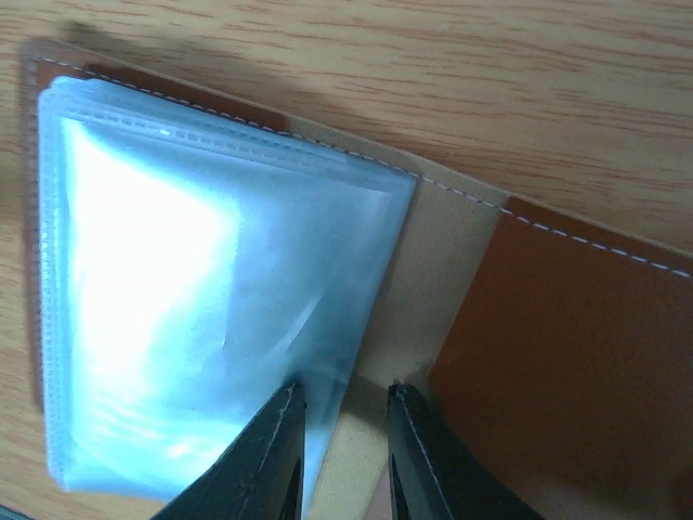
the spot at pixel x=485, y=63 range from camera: 3 inches
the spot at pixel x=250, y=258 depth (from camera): 3 inches
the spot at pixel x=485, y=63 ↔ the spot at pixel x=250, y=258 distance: 2 inches
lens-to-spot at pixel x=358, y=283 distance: 3 inches
